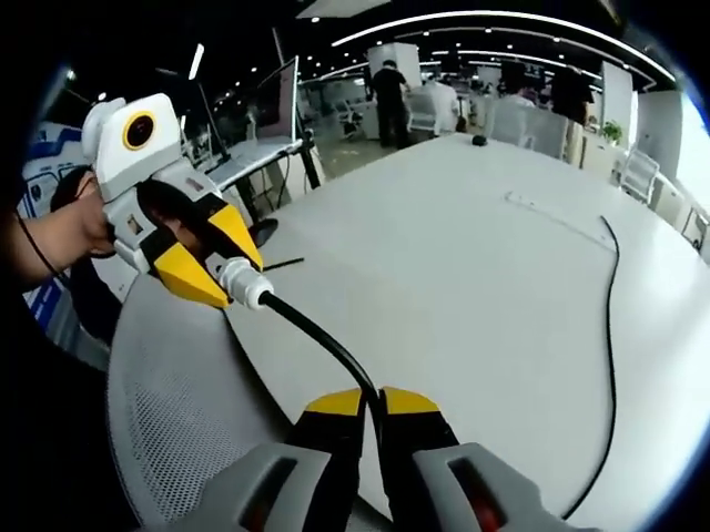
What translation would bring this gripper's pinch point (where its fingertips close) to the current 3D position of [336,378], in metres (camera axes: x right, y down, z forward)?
(-0.034, 0.052, 0.116)

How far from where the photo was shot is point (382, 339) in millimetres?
269

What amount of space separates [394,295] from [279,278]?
19.6 cm

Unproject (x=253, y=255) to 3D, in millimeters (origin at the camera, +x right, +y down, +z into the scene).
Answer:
(-65, -12, 127)

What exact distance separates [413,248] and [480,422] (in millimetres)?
275

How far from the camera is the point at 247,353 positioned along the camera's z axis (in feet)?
0.93

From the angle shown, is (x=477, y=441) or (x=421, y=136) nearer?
(x=477, y=441)

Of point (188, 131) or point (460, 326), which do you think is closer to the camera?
point (460, 326)

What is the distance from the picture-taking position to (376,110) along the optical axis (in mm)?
2948

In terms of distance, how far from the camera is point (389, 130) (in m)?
3.05

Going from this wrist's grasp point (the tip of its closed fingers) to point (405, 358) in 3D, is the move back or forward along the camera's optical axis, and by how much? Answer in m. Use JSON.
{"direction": "forward", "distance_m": 0.120}

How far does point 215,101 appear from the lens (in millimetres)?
3101

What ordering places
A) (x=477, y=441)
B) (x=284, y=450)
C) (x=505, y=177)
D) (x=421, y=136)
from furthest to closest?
(x=421, y=136) → (x=505, y=177) → (x=477, y=441) → (x=284, y=450)

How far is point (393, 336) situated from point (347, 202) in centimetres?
36.3

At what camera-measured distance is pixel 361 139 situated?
12.833 feet

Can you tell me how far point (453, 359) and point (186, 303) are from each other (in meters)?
0.38

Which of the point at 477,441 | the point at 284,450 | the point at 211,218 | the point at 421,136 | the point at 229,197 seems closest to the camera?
the point at 284,450

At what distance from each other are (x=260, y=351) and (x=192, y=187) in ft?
0.74

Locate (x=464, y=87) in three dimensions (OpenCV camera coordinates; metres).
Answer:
(1.409, -2.665, 2.292)

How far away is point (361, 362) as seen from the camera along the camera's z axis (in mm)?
252

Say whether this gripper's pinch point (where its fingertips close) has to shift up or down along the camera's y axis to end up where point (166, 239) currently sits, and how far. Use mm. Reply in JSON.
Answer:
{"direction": "up", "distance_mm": 82}

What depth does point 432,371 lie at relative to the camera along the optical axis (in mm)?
228

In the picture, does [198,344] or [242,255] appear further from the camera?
[198,344]

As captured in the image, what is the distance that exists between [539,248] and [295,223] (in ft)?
1.62

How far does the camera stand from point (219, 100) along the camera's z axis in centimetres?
313.4

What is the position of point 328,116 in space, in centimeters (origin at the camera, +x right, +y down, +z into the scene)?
(-79.1, -356.1, 436.5)

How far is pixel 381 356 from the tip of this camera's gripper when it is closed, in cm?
13.2
